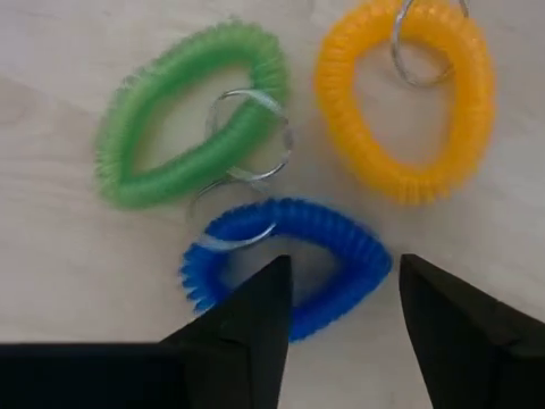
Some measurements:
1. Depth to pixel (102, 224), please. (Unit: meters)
0.114 m
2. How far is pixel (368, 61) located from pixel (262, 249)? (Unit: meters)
0.060 m
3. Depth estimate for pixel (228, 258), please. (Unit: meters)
0.110 m
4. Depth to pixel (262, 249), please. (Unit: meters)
0.110 m
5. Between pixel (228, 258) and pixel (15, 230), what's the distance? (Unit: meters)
0.065 m
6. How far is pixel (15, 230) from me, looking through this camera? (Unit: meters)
0.118 m
